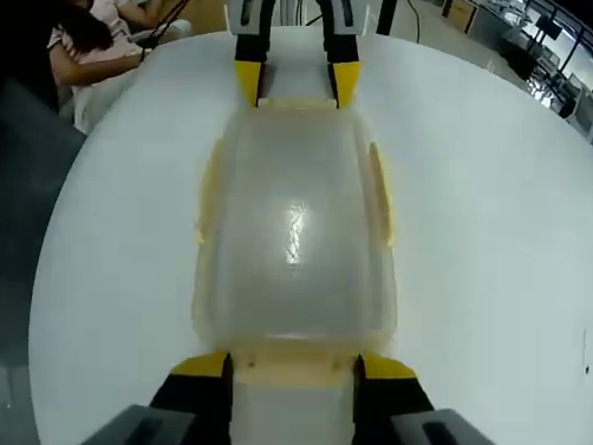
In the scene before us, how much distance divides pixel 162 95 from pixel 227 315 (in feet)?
0.79

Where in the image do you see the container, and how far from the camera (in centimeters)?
(292,228), 14.7 centimeters

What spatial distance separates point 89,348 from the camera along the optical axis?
110 millimetres

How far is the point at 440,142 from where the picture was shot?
194mm

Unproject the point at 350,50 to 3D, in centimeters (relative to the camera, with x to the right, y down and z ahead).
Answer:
(4.2, -13.4, 15.6)

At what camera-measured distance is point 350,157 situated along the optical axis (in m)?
0.18

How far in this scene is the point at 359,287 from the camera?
0.14 m

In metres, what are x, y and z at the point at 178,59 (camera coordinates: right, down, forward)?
(-0.157, -0.225, 0.259)

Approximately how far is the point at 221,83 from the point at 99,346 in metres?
0.26

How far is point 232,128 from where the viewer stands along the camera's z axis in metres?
0.19

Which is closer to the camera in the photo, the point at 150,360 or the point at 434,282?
the point at 150,360

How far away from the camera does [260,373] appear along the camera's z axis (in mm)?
105

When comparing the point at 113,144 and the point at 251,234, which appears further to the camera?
the point at 113,144

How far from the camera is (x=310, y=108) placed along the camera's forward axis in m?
0.20

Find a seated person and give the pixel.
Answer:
(106, 39)

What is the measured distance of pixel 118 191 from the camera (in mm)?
163

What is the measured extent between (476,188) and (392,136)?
87 mm

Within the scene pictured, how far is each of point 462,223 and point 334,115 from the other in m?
0.14

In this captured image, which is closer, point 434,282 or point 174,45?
point 434,282
